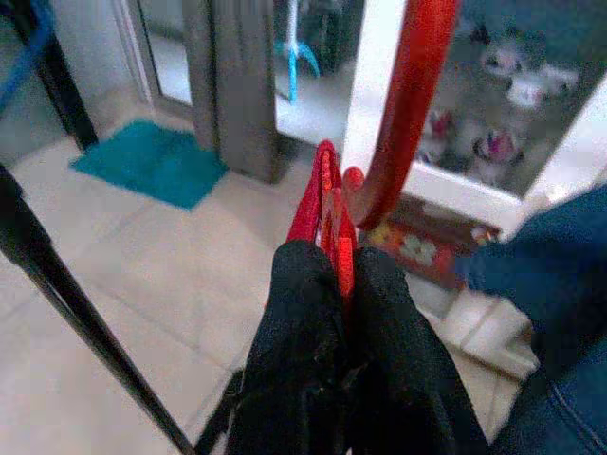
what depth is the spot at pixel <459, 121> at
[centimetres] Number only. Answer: 72.3
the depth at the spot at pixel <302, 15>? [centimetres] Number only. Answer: 99.1
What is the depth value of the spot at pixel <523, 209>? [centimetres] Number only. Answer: 57.7
